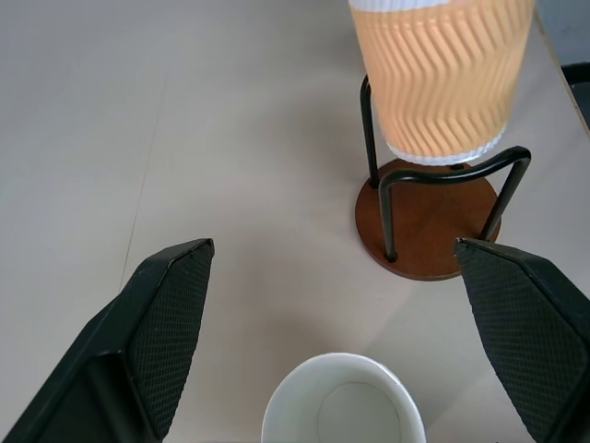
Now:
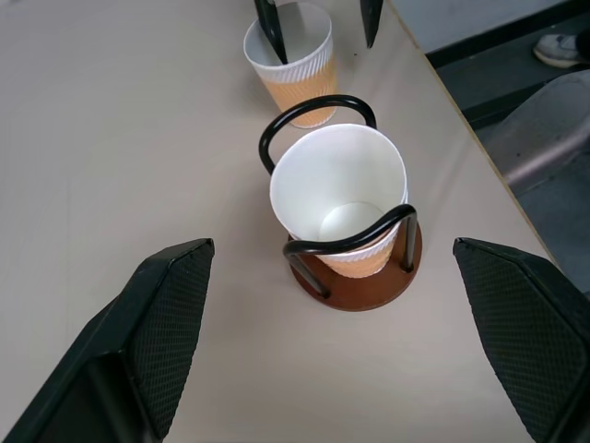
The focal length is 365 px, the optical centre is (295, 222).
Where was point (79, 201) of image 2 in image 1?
[170, 122]
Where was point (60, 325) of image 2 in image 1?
[127, 227]
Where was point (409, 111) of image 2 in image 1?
[521, 100]
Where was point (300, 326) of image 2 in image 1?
[358, 281]
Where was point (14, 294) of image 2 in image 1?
[94, 191]
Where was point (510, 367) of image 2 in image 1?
on the gripper
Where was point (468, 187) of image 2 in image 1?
[570, 187]
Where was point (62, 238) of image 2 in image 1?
[147, 151]
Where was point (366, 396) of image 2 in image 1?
[409, 364]
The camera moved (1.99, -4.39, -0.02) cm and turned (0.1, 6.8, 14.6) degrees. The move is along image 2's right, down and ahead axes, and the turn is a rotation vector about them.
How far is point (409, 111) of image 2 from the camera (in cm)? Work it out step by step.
In image 1: (521, 100)
Lens distortion: small
With the camera's turn undone = (521, 100) rotated by (-0.1, -6.8, -14.6) degrees = (430, 63)
Shift in y = 63 - 111 = -48 px
Pixels from centre = 63 - 222 = -159 px
Depth = (focal length * move down - pixels from centre * move ahead) / shift = (365 * (-4.39) - (-159) * (-0.02)) / (-48) = (-1602.35 - 3.18) / (-48) = -1605.53 / (-48) = 33.4 cm
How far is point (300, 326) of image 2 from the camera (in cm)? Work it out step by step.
In image 1: (358, 281)
Lens distortion: small
With the camera's turn undone = (358, 281) rotated by (-0.1, -6.8, -14.6) degrees = (327, 269)
Shift in y = 269 - 326 = -57 px
Pixels from centre = 269 - 222 = 47 px
Depth = (focal length * move down - pixels from centre * move ahead) / shift = (365 * (-4.39) - 47 * (-0.02)) / (-57) = (-1602.35 - (-0.94)) / (-57) = -1601.41 / (-57) = 28.1 cm
